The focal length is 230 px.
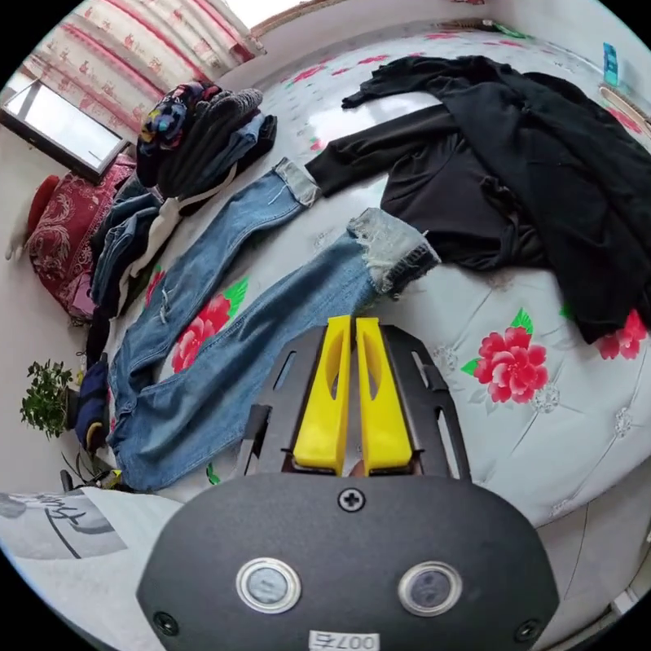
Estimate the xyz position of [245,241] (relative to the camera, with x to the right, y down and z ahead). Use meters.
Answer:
(-0.188, -0.194, 0.496)

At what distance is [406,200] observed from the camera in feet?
1.081

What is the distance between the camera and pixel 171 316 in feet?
1.773

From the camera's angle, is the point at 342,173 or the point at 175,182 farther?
the point at 175,182

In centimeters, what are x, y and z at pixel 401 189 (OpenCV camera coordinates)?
(12.9, -23.7, 34.2)

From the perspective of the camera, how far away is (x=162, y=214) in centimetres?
75.6

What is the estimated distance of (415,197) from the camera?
328 millimetres

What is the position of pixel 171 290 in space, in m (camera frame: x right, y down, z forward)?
(-0.450, -0.100, 0.580)

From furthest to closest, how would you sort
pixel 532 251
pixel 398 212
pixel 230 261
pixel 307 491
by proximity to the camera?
pixel 230 261, pixel 398 212, pixel 532 251, pixel 307 491

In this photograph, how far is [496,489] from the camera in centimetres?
18.7

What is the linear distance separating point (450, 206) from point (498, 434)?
33.5cm

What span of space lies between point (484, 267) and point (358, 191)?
0.912 feet

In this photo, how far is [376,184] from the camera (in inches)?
15.13

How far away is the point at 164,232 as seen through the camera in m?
0.749

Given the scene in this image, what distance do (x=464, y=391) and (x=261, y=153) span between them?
33.55 inches

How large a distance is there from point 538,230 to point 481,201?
4.01 inches

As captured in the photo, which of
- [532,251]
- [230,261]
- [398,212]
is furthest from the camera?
[230,261]

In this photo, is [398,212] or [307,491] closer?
[307,491]

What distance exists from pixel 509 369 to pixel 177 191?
104.1 centimetres

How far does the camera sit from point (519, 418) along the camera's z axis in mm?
202

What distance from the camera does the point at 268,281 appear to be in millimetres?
426

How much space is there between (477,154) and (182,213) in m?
0.955

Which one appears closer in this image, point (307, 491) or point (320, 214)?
point (307, 491)
